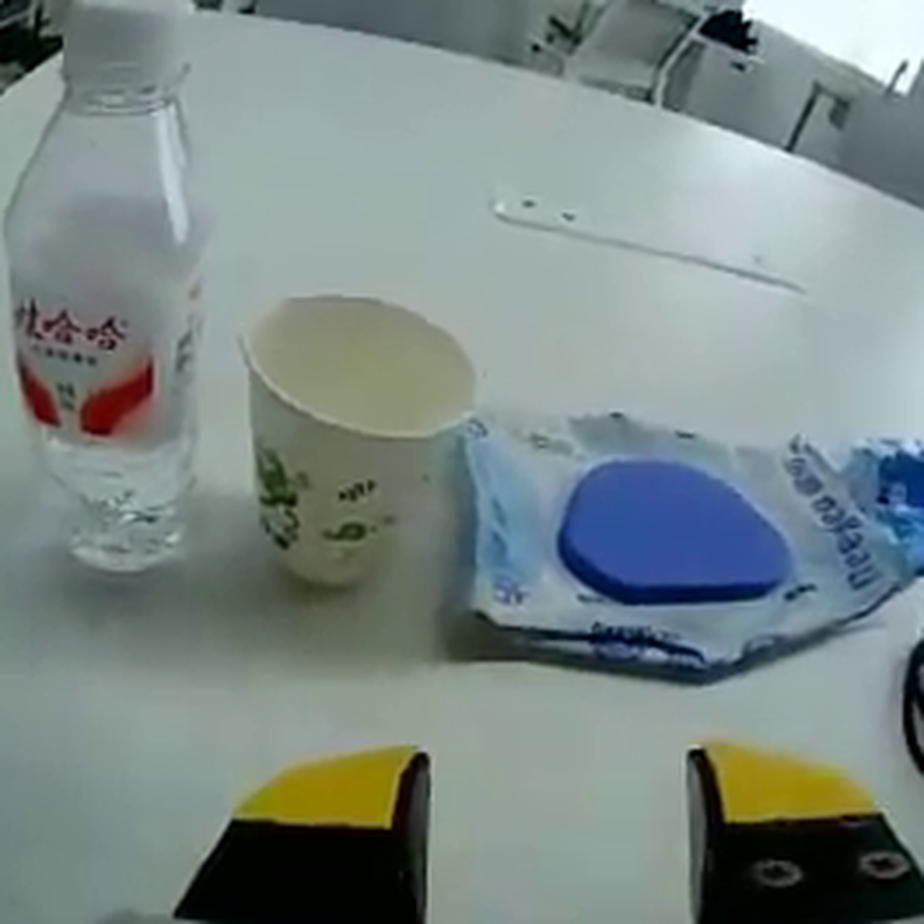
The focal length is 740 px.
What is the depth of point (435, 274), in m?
0.432
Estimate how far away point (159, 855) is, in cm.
15.0
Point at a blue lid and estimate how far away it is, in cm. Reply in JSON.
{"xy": [659, 533], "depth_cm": 30.1}
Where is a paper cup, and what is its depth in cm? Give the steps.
Location: (365, 386)
Opposite edges: (360, 299), (360, 579)
Size in the image = 579 - 299 = 280 px
Real size ≈ 9.1 cm
Depth = focal length * real size / size in the image = 740 * 9.1 / 280 = 24.1 cm
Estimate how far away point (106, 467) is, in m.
0.180
